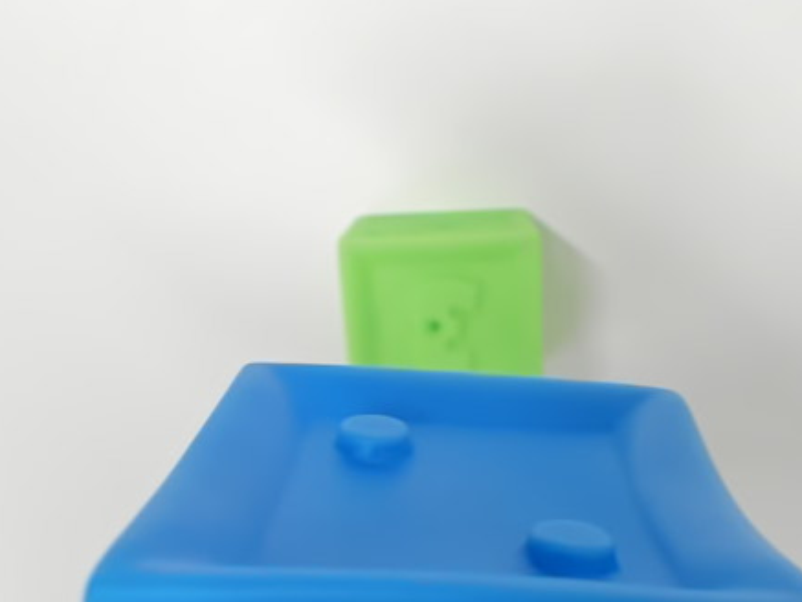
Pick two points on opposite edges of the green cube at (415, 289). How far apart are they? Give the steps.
Physical span ≈ 5.4 cm
Edge pixels: (343, 287), (543, 293)
Span in pixels = √((543 - 343)² + (293 - 287)²) = 200 px
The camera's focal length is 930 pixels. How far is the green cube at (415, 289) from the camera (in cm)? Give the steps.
Depth = focal length × physical span / span in pixels = 930 × 5.4 / 200 = 25.1 cm
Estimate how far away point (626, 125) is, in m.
0.289
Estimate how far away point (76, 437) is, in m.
0.316
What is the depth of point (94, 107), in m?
0.287
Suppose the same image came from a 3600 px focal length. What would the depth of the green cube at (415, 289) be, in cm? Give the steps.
Depth = focal length × physical span / span in pixels = 3600 × 5.4 / 200 = 97.2 cm
